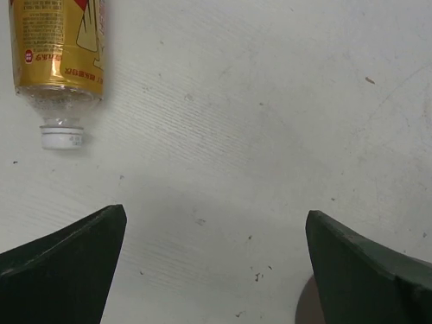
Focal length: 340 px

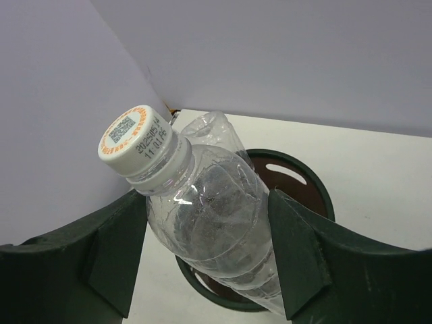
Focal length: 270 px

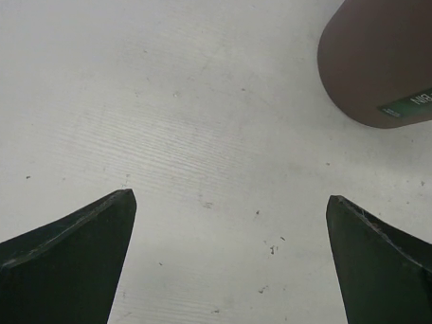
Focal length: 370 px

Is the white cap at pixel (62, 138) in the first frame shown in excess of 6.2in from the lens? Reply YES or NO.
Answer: YES.
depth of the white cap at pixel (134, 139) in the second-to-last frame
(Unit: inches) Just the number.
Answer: 4.1
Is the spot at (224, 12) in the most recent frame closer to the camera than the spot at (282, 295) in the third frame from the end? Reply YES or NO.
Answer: NO.
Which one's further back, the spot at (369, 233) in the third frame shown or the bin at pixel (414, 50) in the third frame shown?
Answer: bin at pixel (414, 50) in the third frame shown
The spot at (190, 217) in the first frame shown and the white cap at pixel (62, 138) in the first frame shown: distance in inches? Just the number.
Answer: 5.3
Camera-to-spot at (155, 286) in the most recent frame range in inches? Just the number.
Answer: 14.5
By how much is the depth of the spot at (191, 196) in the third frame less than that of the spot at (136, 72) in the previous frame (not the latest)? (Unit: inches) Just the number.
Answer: 15.2
